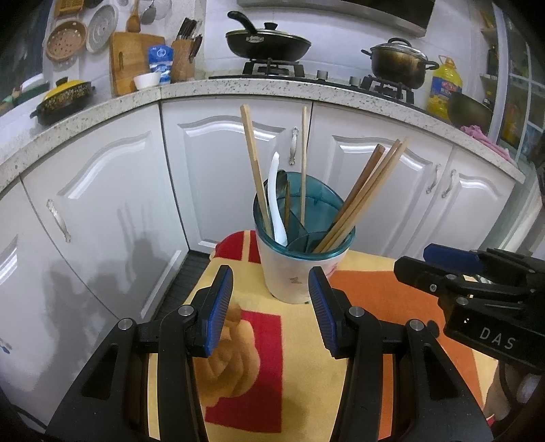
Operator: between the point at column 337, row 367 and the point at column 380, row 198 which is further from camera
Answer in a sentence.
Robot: Between the point at column 380, row 198 and the point at column 337, row 367, the one that lies farther from the camera is the point at column 380, row 198.
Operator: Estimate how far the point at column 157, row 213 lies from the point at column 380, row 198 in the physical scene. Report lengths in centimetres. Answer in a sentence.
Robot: In the real scene, the point at column 380, row 198 and the point at column 157, row 213 are separated by 72.6 centimeters, point to point.
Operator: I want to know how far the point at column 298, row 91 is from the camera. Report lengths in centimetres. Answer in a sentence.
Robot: The camera is separated from the point at column 298, row 91 by 42.2 centimeters.
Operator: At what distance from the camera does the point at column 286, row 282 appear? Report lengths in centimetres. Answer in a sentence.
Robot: From the viewpoint of this photo, the point at column 286, row 282 is 23.9 centimeters away.
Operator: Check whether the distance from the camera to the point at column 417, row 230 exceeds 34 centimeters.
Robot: Yes.
